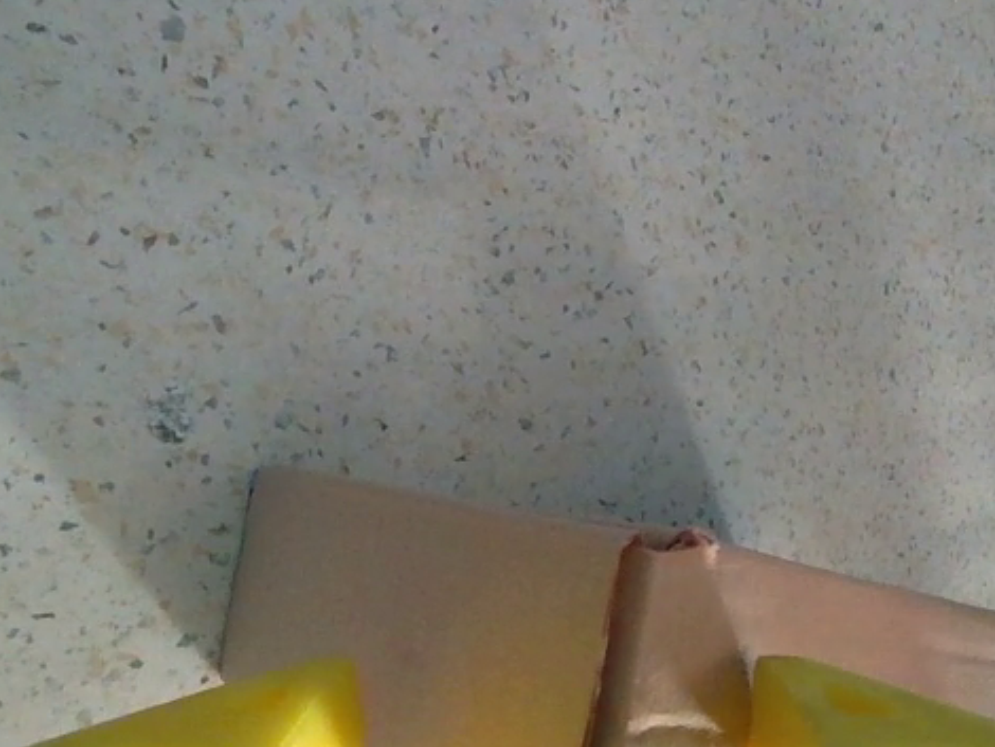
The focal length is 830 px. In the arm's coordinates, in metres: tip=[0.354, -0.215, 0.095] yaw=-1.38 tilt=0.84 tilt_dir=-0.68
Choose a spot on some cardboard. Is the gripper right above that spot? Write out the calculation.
Cardboard: pixel (553, 680)
Spot straight below the gripper: (548, 701)
Gap right in the picture ≈ -0.002 m
Gap up in the picture ≈ 0.004 m
Picture right, in the arm's axes = (cos(yaw), sin(yaw)) = (cos(-1.38), sin(-1.38)) = (0.190, -0.982)
Picture up, in the arm's axes = (-sin(yaw), cos(yaw)) = (0.982, 0.190)
Move = gap right × picture right + gap up × picture up = -0.002 × (0.190, -0.982) + 0.004 × (0.982, 0.190) = (0.004, 0.003) m
Target = tip + move = (0.354, -0.215) + (0.004, 0.003) = (0.358, -0.212) m
Length of the move = √(0.004² + 0.003²) = 0.005 m
Lined up (within 0.02 m)? 0.005 < 0.02, so yes
